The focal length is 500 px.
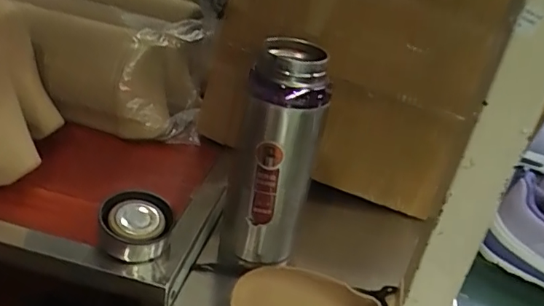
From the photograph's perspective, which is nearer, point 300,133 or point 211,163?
point 300,133

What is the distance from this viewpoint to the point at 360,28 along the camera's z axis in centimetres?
55.5

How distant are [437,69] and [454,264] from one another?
280 millimetres

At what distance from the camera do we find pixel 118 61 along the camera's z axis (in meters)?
0.60

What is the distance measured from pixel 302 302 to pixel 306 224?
240 millimetres

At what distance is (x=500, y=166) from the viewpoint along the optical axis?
14.85 inches

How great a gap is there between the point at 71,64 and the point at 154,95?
0.11 m

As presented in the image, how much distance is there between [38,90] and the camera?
60.1 centimetres

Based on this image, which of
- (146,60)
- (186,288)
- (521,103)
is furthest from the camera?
(146,60)

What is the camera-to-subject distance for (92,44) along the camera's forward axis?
0.61 m

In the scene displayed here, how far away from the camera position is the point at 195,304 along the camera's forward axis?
0.48 metres

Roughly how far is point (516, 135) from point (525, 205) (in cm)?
25.9

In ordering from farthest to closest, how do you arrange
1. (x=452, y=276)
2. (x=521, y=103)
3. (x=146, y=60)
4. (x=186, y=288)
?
1. (x=146, y=60)
2. (x=186, y=288)
3. (x=452, y=276)
4. (x=521, y=103)

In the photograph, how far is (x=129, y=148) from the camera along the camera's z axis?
65.0 centimetres

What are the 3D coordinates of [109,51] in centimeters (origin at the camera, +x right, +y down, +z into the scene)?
(-19.4, -12.2, 60.4)

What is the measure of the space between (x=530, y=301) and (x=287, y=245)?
32.7 cm

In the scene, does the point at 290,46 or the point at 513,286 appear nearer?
the point at 290,46

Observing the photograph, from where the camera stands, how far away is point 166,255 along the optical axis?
47.5cm

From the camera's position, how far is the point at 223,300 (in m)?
0.47

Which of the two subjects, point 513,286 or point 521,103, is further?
point 513,286

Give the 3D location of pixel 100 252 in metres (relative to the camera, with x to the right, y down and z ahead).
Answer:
(-0.157, 0.091, 0.463)

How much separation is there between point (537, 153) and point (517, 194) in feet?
0.75

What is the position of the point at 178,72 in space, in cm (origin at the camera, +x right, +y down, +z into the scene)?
(-12.5, -10.8, 67.9)
